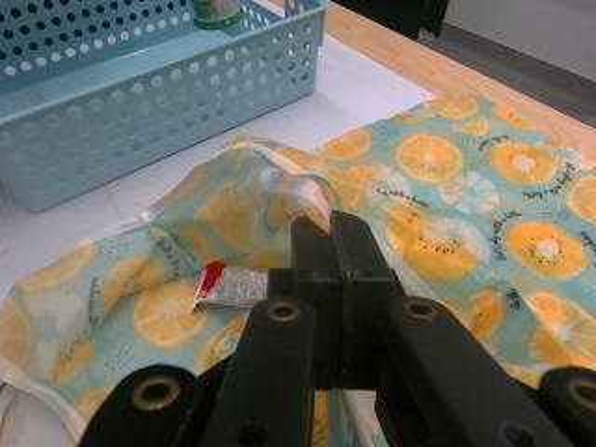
Pick the nearer of pixel <535, 53> and pixel <371, 120>. Answer: Pixel <371, 120> is the nearer one.
Depth of pixel <84, 388> from the viewer in centimeters? Answer: Pixel <84, 388> sits about 21.0 centimeters away.
What's the distance from my viewpoint to pixel <19, 313> in centimeters? Answer: Close to 20.6 centimeters.
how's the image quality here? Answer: a bit soft and grainy, but usable
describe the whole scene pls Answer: A black two-finger gripper reaches over a table and seems to be pinching a thin, sheer material printed with orange and kiwi-like slices. A small silver and red packet sits by the fingers, on or under the material. Behind it is a blue plastic basket with round holes and a green container inside, on a white surface with a wood-look edge.
Tell me the distance from the camera to the silver red packet at <237, 285>. Report lengths in centimeters. Answer: About 23.5 centimeters.
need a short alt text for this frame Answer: A dark gripper holds up part of a thin fruit-print cloth on a table beside a blue perforated basket.
